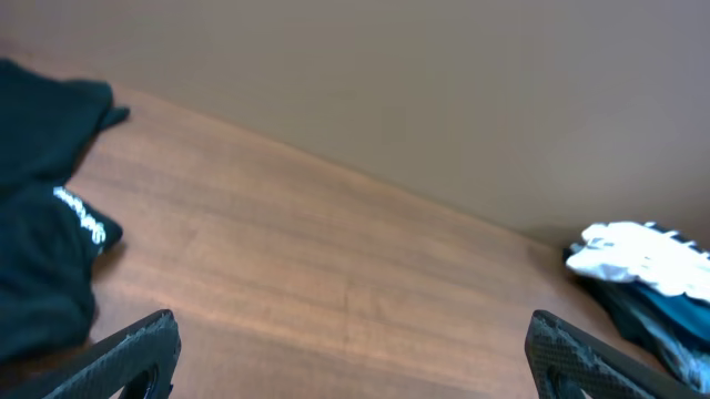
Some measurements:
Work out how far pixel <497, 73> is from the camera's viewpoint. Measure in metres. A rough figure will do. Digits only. 0.55
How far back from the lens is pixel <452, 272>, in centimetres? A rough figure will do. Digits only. 49
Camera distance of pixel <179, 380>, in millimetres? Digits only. 235
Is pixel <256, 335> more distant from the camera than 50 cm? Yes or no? No
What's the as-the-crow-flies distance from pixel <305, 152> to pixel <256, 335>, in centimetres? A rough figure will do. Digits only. 38
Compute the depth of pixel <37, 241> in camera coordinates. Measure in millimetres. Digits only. 244
